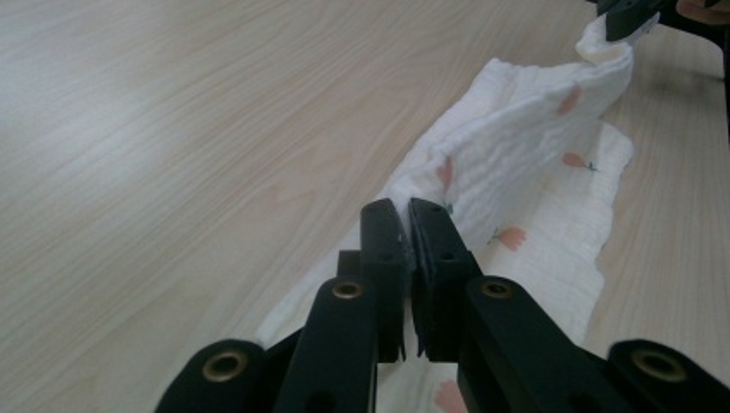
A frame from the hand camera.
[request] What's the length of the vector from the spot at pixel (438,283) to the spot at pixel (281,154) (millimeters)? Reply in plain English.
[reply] Straight-line distance, the spot at pixel (438,283) to the spot at pixel (281,154): 185 mm.
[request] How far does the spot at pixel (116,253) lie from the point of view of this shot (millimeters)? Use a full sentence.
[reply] From where the picture was taken, the spot at pixel (116,253) is about 189 mm away.
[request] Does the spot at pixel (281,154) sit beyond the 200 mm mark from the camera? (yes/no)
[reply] yes
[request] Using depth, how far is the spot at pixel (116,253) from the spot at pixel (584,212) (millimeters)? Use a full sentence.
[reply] Measured in 3D, the distance from the spot at pixel (116,253) to the spot at pixel (584,212) is 273 mm.
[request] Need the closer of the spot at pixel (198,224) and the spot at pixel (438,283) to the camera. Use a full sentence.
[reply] Between the spot at pixel (198,224) and the spot at pixel (438,283), the lens is nearest to the spot at pixel (438,283).
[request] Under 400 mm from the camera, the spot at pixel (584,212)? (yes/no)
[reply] yes
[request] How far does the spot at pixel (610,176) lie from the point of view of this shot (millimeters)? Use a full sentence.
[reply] The spot at pixel (610,176) appears at a camera distance of 261 mm.
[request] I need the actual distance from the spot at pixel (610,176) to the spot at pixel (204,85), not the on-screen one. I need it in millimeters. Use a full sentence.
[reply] The straight-line distance between the spot at pixel (610,176) and the spot at pixel (204,85) is 301 mm.
